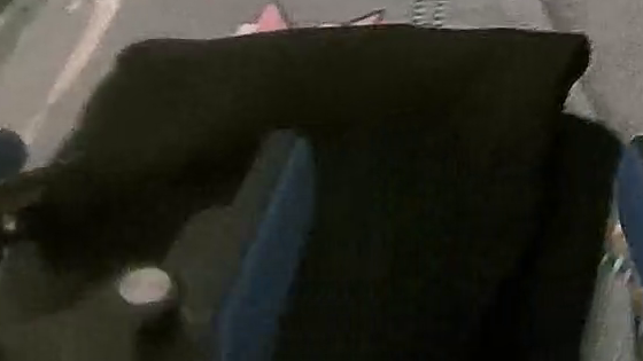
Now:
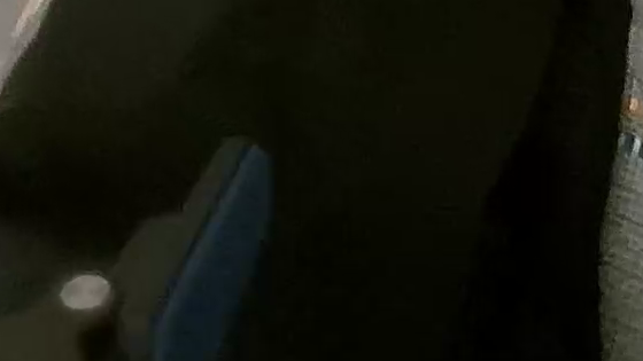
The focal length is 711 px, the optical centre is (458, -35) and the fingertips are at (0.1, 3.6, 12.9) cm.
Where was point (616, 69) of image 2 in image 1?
[601, 206]
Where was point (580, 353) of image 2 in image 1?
out of view
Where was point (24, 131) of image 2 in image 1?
[83, 184]
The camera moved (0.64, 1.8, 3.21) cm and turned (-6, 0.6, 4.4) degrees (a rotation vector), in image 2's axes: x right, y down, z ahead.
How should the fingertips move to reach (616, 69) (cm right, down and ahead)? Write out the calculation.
Same point in image 1: (601, 206)
Lens distortion: too large to triangulate
Depth ≈ 17.0 cm
Right of the camera ≈ 3.9 cm
Down from the camera ≈ 2.6 cm
Offset = (right, down, depth) - fingertips = (3.9, 2.6, 17.0) - (0.1, 3.6, 12.9) = (3.8, -1.0, 4.1) cm
Between the fingers? no
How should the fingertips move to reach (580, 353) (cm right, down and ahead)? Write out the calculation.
Same point in image 1: out of view, so can't triangulate
Depth ≈ 12.9 cm
Right of the camera ≈ 2.5 cm
Down from the camera ≈ 8.0 cm
Offset = (right, down, depth) - fingertips = (2.5, 8.0, 12.9) - (0.1, 3.6, 12.9) = (2.4, 4.4, 0.0) cm
Between the fingers? no
